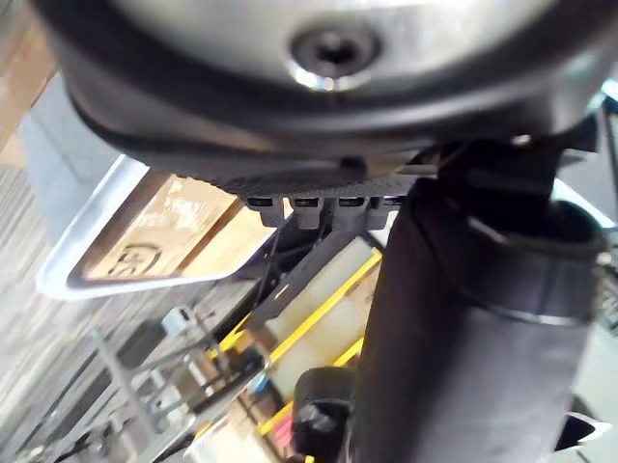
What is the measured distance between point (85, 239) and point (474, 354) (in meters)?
0.469

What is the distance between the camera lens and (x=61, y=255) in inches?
14.63

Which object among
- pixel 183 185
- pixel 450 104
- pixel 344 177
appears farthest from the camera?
pixel 183 185

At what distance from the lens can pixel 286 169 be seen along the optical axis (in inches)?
2.37

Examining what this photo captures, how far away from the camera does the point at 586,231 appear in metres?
0.045

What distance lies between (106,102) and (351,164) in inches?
1.73

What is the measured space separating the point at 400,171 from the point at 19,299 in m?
1.492

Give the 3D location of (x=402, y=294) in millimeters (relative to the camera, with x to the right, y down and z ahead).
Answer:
(16, 10, 59)

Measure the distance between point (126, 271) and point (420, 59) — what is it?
0.566m

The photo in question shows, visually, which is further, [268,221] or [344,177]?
[268,221]

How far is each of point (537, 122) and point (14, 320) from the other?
1635 mm

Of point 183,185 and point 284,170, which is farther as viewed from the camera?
point 183,185

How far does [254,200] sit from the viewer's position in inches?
4.49

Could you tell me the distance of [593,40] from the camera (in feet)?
0.113

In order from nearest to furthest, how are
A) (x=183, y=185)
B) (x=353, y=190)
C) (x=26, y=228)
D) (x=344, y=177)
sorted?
(x=344, y=177), (x=353, y=190), (x=183, y=185), (x=26, y=228)

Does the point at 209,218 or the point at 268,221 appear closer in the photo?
the point at 268,221

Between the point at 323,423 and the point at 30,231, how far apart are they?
1.142 metres

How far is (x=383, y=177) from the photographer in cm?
7.4

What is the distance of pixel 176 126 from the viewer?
0.050m

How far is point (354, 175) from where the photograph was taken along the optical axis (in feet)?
0.216

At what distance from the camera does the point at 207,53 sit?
0.043m

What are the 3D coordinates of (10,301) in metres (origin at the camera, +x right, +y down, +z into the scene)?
(-1.114, 0.190, 1.003)

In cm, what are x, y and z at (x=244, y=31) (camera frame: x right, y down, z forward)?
(-1.1, -3.0, 4.0)
